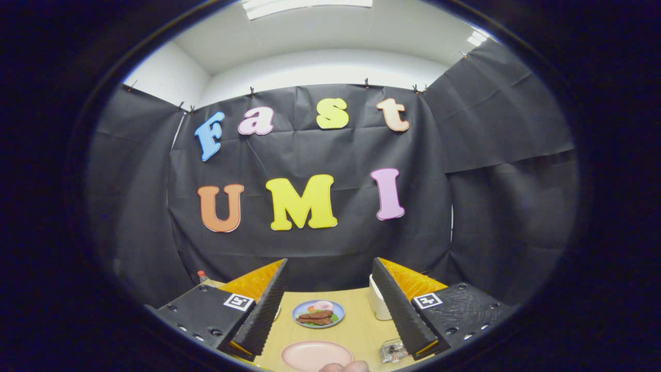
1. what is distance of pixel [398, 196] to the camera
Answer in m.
about 0.872 metres
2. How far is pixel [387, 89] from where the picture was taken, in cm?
about 94.1 centimetres
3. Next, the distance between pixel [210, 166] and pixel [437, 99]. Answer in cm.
about 158.8 centimetres
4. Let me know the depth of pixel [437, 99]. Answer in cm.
about 83.0 centimetres
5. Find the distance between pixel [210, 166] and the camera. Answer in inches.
about 31.5 inches
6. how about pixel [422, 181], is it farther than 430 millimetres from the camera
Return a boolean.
true
